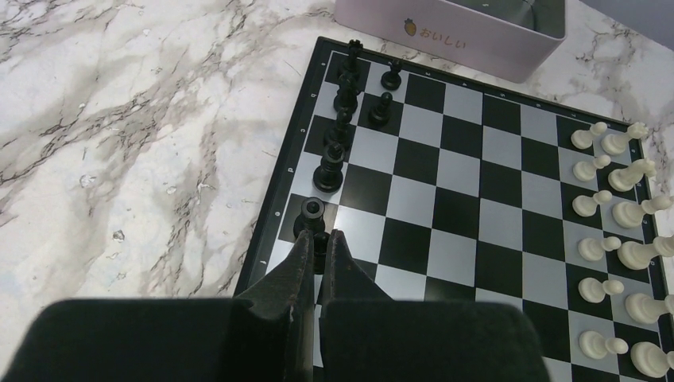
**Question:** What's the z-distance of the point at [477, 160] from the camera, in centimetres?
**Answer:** 25.4

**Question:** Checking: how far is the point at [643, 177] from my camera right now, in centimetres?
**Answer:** 27.4

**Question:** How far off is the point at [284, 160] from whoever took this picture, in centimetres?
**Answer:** 23.1

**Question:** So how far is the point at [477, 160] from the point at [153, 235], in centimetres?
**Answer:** 22.8

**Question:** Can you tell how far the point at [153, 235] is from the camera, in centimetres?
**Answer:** 21.6

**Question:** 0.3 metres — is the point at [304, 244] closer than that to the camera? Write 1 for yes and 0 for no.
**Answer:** 1

